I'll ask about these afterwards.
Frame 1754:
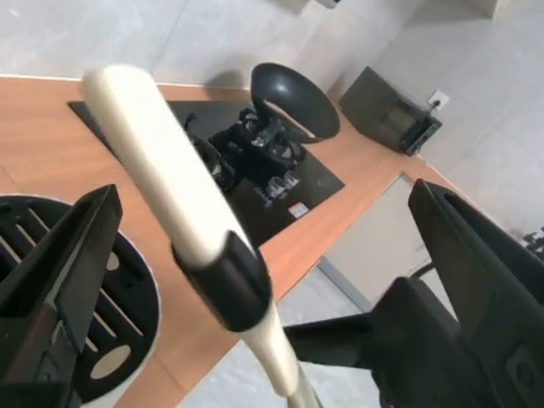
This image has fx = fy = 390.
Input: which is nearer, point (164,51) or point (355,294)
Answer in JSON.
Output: {"estimate": "point (164,51)"}
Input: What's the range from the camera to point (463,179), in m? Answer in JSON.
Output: {"estimate_m": 1.93}
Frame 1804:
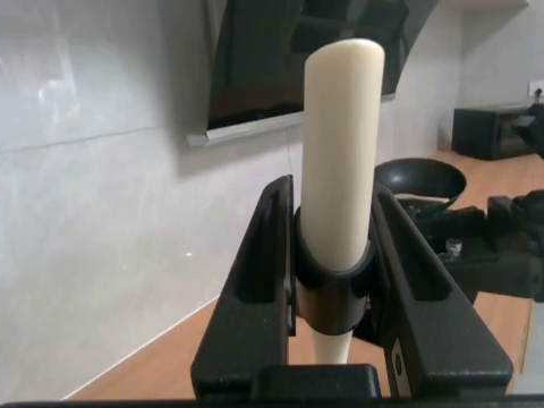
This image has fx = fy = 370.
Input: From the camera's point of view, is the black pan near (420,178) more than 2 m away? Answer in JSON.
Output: {"estimate": false}
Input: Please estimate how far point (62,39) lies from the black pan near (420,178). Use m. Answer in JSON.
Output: {"estimate_m": 0.95}
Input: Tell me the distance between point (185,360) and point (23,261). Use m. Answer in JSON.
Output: {"estimate_m": 0.30}
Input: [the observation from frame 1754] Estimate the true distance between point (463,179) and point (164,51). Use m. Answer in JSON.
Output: {"estimate_m": 1.59}
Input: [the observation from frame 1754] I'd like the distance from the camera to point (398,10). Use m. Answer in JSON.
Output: {"estimate_m": 1.73}
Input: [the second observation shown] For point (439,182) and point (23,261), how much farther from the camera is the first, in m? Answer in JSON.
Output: {"estimate_m": 0.54}
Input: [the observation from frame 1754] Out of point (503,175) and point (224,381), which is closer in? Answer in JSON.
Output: {"estimate": "point (224,381)"}
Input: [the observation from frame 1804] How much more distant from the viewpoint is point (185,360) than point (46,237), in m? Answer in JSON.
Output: {"estimate_m": 0.10}
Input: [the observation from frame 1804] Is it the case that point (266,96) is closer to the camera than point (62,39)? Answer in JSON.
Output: {"estimate": false}
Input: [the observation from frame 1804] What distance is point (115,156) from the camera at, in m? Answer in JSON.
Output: {"estimate_m": 0.60}
